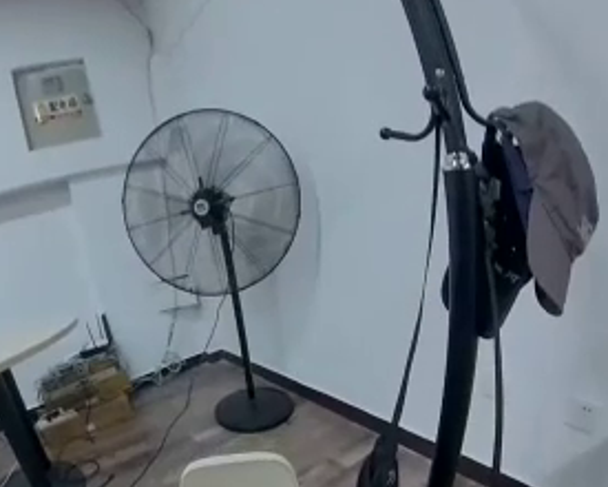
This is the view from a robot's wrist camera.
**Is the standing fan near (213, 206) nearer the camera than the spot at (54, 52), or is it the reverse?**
The standing fan near (213, 206) is closer to the camera.

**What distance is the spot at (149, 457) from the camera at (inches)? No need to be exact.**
52in from the camera.

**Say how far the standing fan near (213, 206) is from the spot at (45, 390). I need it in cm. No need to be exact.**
It's about 160cm.

